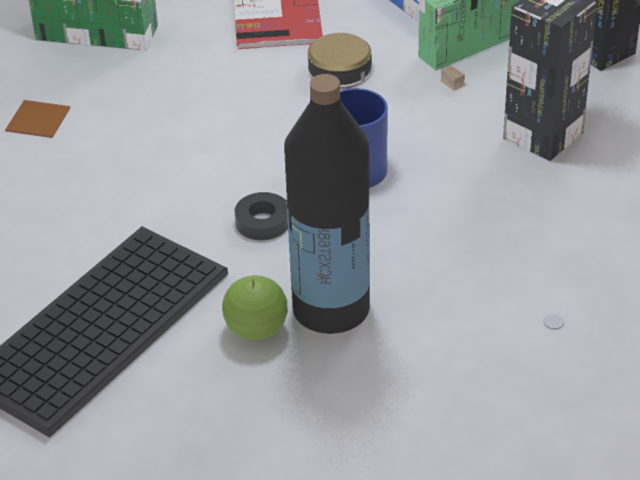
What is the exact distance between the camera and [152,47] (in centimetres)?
217.8

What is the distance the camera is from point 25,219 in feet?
6.29

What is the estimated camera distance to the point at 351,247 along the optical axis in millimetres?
1683

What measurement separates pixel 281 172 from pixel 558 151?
34.6 cm

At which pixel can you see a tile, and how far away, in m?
(38, 118), 2.059 m

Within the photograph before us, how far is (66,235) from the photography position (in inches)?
74.53

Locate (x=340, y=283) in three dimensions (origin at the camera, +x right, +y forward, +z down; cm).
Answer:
(2.2, 171.0, 4.7)

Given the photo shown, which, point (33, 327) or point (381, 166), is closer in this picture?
point (33, 327)

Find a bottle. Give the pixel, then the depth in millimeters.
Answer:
[328,213], 1642 millimeters

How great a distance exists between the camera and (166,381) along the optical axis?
171.3cm

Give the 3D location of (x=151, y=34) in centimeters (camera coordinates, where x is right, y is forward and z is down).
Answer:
(-23.2, 218.7, -28.3)

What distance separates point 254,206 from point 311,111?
1.073ft

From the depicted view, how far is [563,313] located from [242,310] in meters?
0.36

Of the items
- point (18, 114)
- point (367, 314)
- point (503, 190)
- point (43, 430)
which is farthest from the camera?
point (18, 114)

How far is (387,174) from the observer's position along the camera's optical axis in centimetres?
196.3

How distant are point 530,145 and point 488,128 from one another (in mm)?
70

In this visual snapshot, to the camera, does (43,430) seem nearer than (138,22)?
Yes

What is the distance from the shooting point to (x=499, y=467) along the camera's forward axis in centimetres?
161.3

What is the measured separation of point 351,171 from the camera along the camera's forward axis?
5.297 ft
